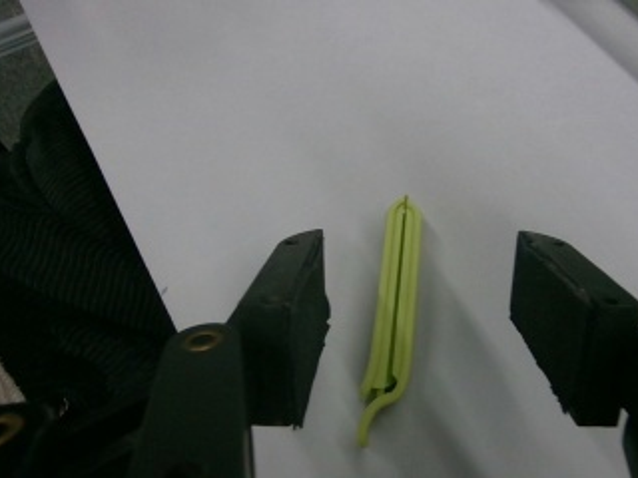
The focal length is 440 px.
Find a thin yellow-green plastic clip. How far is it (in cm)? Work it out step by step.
Pixel: (389, 365)
Edges: (381, 408), (413, 203)
Size in pixels = sqrt((413 - 381)^2 + (408 - 203)^2) = 207 px
True size: about 6.1 cm
Depth = focal length * true size / size in pixels = 440 * 6.1 / 207 = 13.0 cm
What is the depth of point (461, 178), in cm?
14.2
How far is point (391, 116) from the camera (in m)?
0.15
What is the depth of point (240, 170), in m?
0.14
